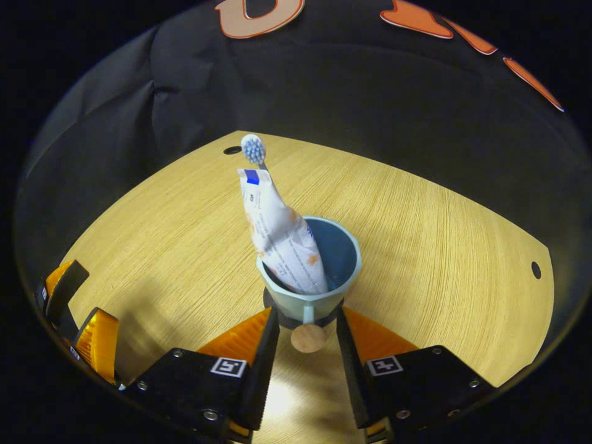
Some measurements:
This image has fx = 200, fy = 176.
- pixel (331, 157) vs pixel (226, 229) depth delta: 6.1 in
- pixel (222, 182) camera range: 15.8 in
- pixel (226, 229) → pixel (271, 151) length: 11.6 in
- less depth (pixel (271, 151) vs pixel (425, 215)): Pixel (425, 215)
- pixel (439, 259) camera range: 9.7 in
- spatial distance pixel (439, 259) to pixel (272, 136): 22.7 in
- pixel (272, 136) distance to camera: 22.4 in
